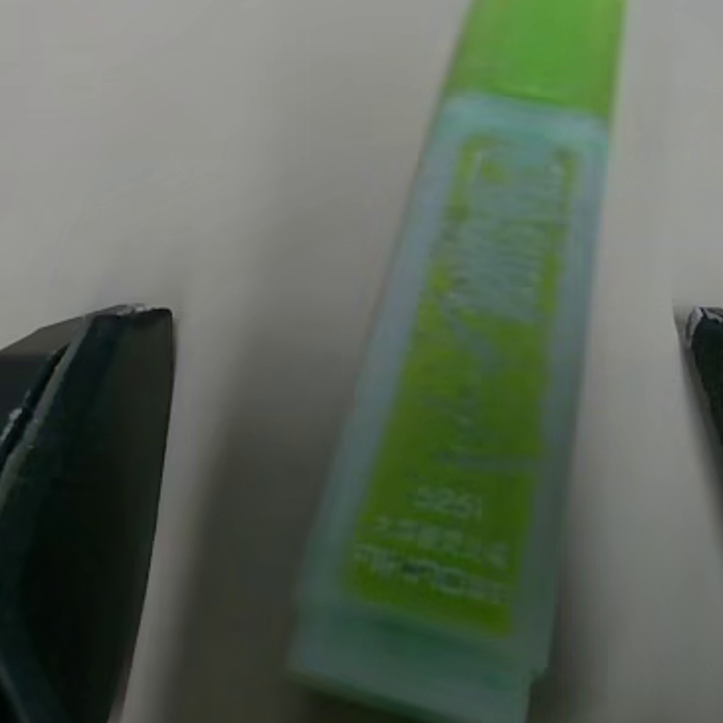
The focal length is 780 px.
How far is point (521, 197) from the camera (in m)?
0.10
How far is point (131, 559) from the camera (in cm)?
7.4
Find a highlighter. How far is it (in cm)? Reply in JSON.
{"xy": [484, 335], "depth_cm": 8.7}
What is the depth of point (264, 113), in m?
0.13
